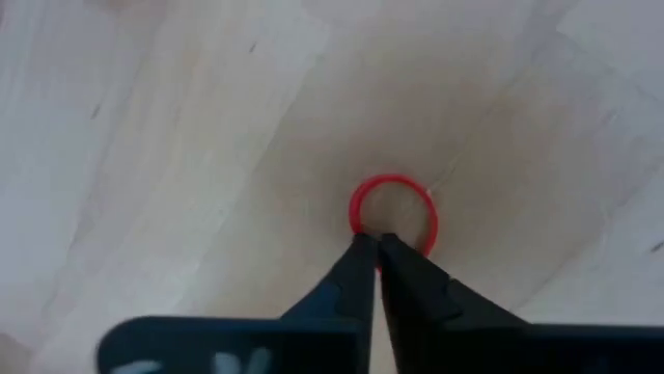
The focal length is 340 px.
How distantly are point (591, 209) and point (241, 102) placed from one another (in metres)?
0.098

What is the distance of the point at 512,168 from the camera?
3.43 inches

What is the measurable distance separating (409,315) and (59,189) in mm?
119

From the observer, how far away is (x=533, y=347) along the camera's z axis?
3.4 centimetres

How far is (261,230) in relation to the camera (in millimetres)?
104

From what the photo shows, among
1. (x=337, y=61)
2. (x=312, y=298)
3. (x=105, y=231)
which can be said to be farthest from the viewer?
(x=105, y=231)

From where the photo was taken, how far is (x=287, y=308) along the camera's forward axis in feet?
0.366

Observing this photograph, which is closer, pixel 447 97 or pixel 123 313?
pixel 447 97

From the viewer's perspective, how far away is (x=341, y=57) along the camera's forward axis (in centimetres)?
8.5

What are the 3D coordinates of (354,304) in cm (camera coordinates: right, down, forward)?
(0.4, 2.1, 6.2)

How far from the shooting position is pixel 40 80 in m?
0.101

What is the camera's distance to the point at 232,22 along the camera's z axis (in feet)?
0.286

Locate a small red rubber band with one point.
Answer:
(394, 197)

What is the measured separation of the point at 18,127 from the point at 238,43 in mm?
81

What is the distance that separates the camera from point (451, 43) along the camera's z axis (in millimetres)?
80

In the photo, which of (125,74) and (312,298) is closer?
(312,298)

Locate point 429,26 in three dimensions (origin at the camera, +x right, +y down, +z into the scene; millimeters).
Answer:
(23, -39, 80)

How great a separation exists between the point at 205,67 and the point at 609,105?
0.102 metres
